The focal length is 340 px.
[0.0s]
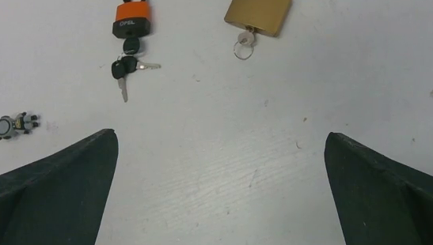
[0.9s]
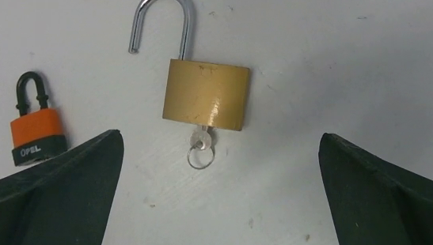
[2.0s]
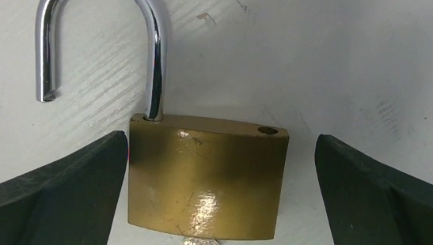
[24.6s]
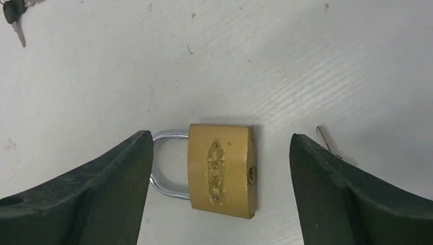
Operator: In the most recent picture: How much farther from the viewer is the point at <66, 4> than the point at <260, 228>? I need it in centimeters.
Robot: 8.1 centimetres
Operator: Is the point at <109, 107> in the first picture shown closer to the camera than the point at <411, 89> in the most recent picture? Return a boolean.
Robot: false
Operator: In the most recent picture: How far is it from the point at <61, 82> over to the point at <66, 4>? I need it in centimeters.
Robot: 8.0 centimetres
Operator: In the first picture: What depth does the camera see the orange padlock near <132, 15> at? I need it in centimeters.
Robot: 42.3 centimetres
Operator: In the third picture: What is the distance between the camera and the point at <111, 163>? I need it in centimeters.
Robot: 13.0 centimetres
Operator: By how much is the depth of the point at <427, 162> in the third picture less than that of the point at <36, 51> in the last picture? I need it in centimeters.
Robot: 21.3 centimetres
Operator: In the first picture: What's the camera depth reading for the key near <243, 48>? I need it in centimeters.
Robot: 39.9 centimetres
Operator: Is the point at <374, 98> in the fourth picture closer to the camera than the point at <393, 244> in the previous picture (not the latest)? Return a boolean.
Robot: false
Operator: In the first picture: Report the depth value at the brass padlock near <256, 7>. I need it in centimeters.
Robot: 38.4 centimetres
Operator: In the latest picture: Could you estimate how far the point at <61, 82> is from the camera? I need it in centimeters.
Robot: 35.5 centimetres
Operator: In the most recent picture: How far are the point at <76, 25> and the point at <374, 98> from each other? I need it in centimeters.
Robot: 28.2 centimetres
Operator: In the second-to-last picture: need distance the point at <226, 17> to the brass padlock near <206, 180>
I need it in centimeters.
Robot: 6.8 centimetres
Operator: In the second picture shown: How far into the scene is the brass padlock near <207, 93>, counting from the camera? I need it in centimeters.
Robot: 27.1 centimetres
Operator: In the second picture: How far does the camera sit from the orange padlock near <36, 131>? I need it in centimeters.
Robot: 30.4 centimetres
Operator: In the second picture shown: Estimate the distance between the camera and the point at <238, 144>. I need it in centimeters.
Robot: 28.6 centimetres
